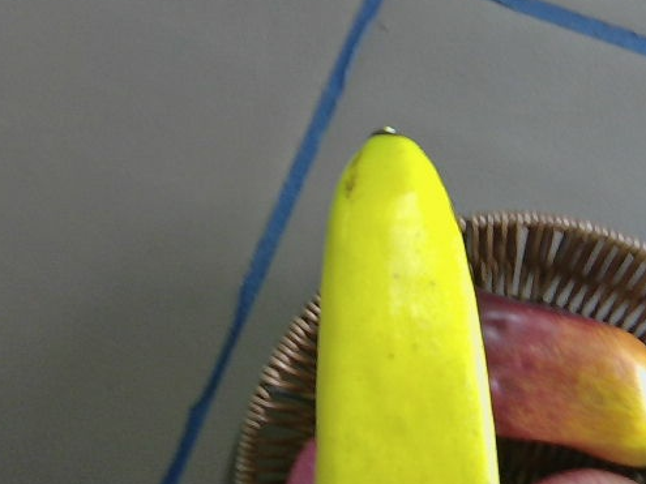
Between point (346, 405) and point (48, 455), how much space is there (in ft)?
0.827

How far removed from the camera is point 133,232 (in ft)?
1.056

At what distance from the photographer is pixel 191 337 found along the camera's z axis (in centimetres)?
31.0

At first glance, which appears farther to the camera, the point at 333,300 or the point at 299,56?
the point at 299,56

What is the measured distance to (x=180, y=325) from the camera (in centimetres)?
31.1

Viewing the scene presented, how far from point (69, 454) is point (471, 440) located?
26.2 centimetres

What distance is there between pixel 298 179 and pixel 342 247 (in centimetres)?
18.5

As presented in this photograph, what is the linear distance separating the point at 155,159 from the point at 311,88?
0.091 metres

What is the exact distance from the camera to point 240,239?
0.315 meters

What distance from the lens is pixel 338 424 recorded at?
4.60 inches

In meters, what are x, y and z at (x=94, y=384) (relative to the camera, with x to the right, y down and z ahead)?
(-0.117, 0.073, 0.312)

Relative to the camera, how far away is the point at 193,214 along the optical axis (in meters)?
0.320

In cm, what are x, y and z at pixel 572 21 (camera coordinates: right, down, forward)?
(12.9, -11.4, 31.2)

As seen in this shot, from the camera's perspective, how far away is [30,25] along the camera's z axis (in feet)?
1.138

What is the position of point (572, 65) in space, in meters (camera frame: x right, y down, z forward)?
(0.128, -0.091, 0.309)

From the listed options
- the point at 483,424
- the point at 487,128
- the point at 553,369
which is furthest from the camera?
the point at 487,128

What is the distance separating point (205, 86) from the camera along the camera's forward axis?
0.329 metres

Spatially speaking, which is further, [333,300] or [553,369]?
[553,369]

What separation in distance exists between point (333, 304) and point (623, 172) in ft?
0.751

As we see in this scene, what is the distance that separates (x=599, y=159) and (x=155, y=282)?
23.5 cm

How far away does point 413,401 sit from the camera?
4.39 inches

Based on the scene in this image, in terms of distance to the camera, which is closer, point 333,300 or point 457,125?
point 333,300

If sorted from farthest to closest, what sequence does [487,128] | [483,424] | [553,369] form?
[487,128], [553,369], [483,424]
